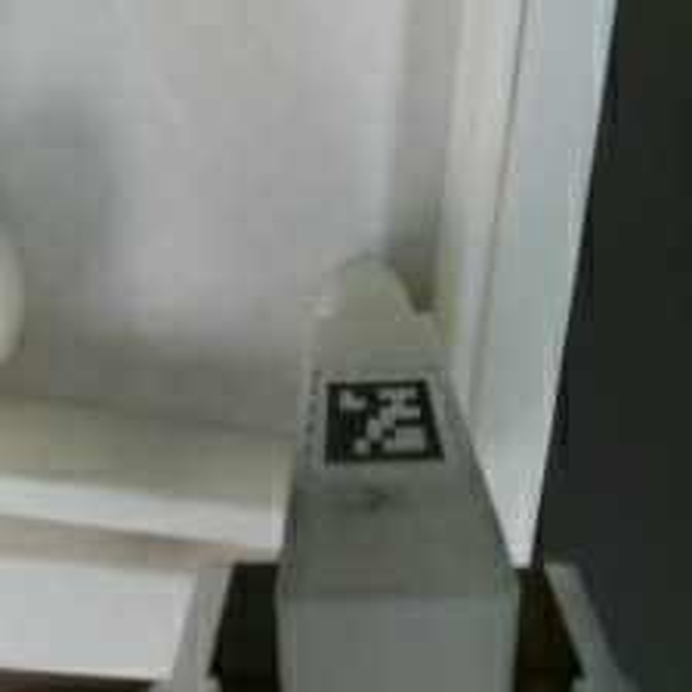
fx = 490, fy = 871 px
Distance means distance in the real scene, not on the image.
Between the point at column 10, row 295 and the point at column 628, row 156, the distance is 18 cm.
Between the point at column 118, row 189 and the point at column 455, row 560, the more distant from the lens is the point at column 118, row 189.
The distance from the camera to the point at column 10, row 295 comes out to 13 cm.
